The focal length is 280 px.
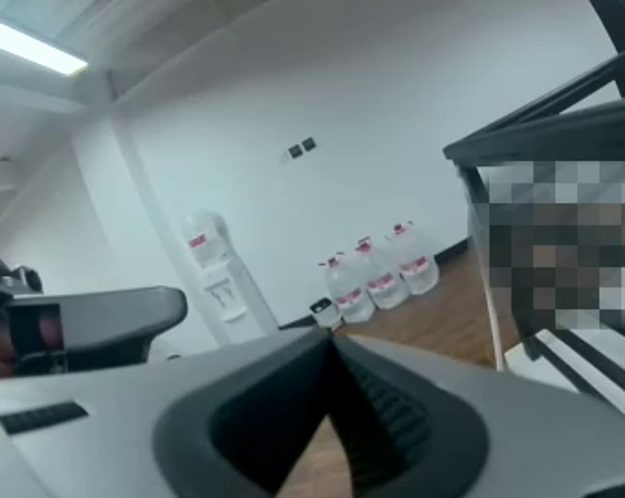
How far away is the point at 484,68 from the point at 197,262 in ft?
9.336

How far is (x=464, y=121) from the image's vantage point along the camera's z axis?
6.053ft

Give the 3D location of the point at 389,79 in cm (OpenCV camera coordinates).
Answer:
(59.4, -129.3, 181.4)

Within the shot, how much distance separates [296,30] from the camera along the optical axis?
1.755 metres

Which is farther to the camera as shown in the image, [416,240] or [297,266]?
[297,266]

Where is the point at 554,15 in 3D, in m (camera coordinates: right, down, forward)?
(2.298, -2.066, 1.433)

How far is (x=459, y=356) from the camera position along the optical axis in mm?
1254

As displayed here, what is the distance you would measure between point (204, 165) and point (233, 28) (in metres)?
1.189

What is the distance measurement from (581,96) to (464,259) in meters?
1.546

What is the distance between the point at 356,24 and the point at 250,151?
4.428 ft

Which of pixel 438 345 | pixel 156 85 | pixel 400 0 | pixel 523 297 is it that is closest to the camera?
pixel 523 297

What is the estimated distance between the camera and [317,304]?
7.548 feet

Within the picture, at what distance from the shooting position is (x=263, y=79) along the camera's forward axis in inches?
74.64

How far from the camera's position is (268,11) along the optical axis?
1717 mm

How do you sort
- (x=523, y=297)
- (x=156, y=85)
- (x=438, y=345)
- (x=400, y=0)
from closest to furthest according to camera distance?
1. (x=523, y=297)
2. (x=438, y=345)
3. (x=400, y=0)
4. (x=156, y=85)

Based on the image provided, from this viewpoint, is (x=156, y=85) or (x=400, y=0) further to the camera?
(x=156, y=85)

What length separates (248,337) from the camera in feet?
7.156

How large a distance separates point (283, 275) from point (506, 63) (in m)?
2.641

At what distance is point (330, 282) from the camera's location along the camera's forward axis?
2.077 metres

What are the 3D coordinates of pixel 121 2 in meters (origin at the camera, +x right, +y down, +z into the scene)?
(-1.505, -1.734, 1.333)

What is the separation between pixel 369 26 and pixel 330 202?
1473mm

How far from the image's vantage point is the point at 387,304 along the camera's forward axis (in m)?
2.040

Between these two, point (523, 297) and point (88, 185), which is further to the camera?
point (88, 185)
